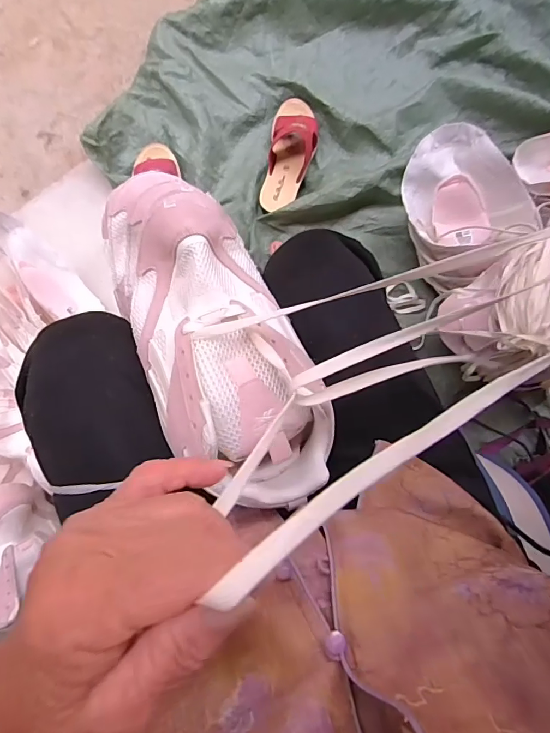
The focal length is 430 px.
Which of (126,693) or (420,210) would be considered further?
(420,210)

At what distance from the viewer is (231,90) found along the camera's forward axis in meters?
0.801

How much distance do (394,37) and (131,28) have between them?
20.15 inches

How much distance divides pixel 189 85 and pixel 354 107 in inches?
12.83

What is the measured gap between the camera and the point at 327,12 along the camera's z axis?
0.824 meters

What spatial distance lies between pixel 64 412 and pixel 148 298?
111 millimetres

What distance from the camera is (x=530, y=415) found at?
0.801 meters

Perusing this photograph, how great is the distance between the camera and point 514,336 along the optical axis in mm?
586

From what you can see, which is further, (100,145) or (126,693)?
(100,145)

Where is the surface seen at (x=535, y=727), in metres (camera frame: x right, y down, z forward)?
(0.108, 0.150, 0.178)

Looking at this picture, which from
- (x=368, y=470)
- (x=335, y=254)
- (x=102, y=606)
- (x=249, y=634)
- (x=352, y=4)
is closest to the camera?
(x=102, y=606)

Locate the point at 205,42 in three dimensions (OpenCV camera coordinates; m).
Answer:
(-0.130, -0.612, 0.811)

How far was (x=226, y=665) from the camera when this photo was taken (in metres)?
0.229

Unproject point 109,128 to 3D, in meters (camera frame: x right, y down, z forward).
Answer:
(-0.293, -0.420, 0.760)

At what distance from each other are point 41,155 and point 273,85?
461 millimetres

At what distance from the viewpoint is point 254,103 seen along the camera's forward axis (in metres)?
0.801

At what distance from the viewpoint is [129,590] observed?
13.1 cm

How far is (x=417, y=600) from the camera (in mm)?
235

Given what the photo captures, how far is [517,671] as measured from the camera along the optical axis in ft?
0.642

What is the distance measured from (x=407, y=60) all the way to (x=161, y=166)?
53.6 centimetres

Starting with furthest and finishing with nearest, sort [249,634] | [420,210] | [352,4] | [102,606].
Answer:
[352,4] > [420,210] > [249,634] > [102,606]

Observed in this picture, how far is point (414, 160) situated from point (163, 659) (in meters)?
0.748

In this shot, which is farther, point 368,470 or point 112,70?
point 112,70
